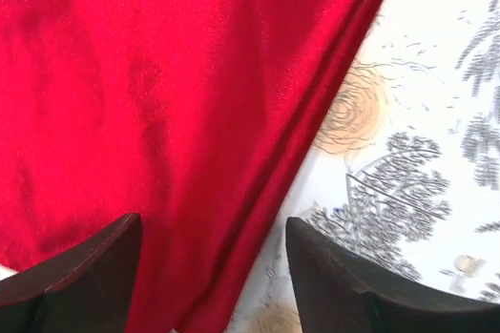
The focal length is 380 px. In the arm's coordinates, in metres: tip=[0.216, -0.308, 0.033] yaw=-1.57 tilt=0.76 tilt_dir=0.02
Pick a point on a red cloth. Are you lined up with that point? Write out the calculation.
Red cloth: pixel (101, 84)
Where the gripper would land if lowered vertically: (213, 218)
Offset right in the image ≈ -0.045 m
Offset up in the image ≈ 0.055 m
Image right, in the arm's axes = (cos(yaw), sin(yaw)) = (cos(-1.57), sin(-1.57)) = (0.001, -1.000)
Image up, in the arm's axes = (-sin(yaw), cos(yaw)) = (1.000, 0.001)
Move = offset right × image right + offset up × image up = -0.045 × (0.001, -1.000) + 0.055 × (1.000, 0.001) = (0.055, 0.045) m
Target = tip + move = (0.216, -0.308) + (0.055, 0.045) = (0.271, -0.263) m
Distance to move = √(0.055² + 0.045²) = 0.071 m
Lined up (within 0.02 m)? 0.071 ≥ 0.02, so no
